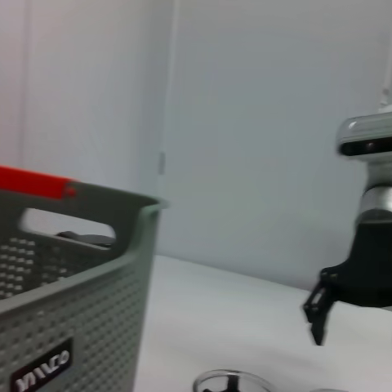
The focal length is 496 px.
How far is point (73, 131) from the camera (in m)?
0.71
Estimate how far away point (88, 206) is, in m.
0.50
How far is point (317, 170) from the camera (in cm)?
90.7
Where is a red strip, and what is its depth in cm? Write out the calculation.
Location: (10, 175)
Endpoints: (13, 191), (16, 168)
Span in pixels = sqrt((16 - 13)^2 + (191 - 168)^2) = 23 px
True span: about 2.4 cm
Distance from the camera = focal length * true span / span in pixels = 496 * 2.4 / 23 = 51.8 cm
